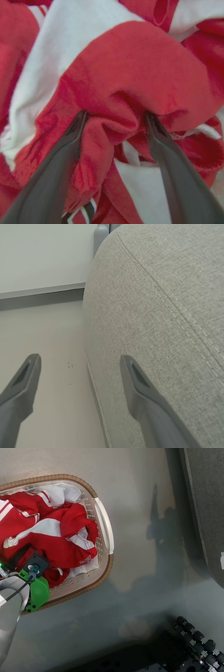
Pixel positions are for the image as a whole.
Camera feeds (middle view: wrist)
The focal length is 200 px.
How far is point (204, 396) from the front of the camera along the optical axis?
5.15 inches

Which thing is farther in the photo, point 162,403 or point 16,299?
point 16,299

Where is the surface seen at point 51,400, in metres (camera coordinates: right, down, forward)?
(-0.136, 0.145, 0.428)

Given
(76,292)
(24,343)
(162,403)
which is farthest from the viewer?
(76,292)

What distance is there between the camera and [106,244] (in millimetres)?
283

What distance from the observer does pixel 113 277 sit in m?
0.24

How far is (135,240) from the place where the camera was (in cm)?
24.0

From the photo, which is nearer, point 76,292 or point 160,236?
point 160,236

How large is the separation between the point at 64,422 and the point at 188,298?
35.1 centimetres

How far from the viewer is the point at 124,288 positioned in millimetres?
216

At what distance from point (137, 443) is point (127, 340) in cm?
9.1

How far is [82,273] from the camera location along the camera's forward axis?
60.1 cm

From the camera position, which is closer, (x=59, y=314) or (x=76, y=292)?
(x=59, y=314)

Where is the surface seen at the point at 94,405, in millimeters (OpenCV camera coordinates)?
(-37, 154, 434)

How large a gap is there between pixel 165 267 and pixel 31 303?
550 millimetres

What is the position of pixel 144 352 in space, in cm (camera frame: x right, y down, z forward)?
(2.6, 1.4, 17.3)

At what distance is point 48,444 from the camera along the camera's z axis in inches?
14.43

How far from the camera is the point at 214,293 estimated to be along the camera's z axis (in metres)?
0.16

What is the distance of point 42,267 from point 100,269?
1.132ft

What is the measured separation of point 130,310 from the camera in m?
0.20

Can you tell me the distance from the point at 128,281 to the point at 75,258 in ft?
1.32

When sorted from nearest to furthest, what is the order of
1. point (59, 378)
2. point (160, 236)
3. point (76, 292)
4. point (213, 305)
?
point (213, 305) < point (160, 236) < point (59, 378) < point (76, 292)

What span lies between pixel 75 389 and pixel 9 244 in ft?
1.31
